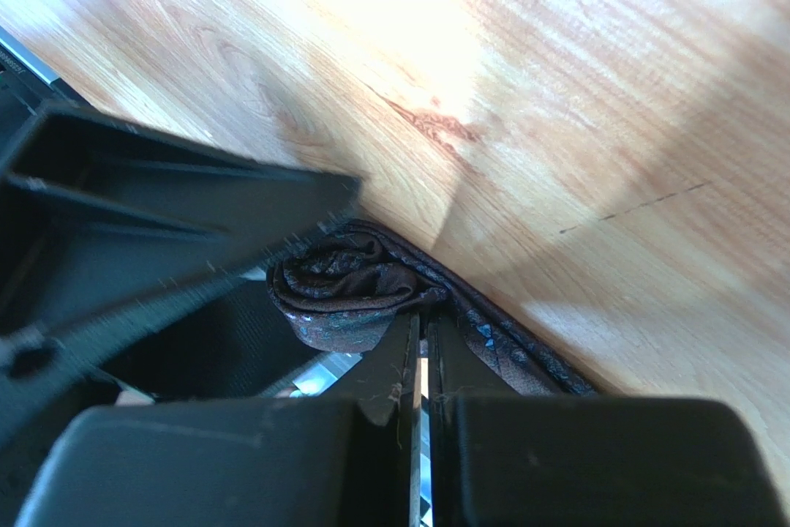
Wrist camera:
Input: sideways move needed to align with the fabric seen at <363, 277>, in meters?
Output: 0.020 m to the left.
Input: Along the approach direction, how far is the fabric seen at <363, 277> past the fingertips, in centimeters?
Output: 0.7 cm.
